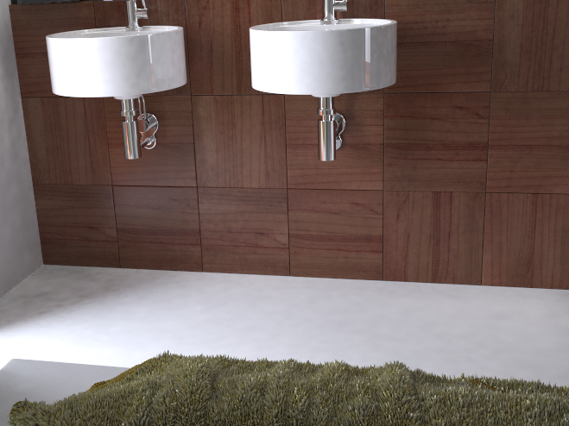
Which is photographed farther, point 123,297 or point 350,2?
point 123,297

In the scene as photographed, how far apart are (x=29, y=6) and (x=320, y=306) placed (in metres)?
1.40

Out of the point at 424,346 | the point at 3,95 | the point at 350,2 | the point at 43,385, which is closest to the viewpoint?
the point at 43,385

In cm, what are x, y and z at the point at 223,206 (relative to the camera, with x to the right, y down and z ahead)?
(-21, -2, 263)

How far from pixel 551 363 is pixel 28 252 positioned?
178 centimetres

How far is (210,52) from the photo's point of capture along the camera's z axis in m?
2.47

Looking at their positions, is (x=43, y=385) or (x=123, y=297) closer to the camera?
(x=43, y=385)

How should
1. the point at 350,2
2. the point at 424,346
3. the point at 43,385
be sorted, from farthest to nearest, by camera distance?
the point at 350,2, the point at 424,346, the point at 43,385

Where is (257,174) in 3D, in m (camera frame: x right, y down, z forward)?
(-0.09, -0.13, 2.58)

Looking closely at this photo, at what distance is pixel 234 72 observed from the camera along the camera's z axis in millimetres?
2480

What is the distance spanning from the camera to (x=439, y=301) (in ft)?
8.03

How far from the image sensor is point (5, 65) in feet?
8.33

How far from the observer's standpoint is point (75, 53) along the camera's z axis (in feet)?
6.97

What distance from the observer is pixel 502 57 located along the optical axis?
2.32 meters

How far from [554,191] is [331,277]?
76cm

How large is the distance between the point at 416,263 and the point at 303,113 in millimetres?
622

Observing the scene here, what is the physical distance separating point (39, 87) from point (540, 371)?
6.01 feet

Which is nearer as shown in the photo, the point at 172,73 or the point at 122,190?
the point at 172,73

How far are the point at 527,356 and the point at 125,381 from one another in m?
1.35

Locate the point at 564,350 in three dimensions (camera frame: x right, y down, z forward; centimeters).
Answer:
(75, 37, 213)

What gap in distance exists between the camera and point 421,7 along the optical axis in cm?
232

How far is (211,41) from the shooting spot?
2462 mm

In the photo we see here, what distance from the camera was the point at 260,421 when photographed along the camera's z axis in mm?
930
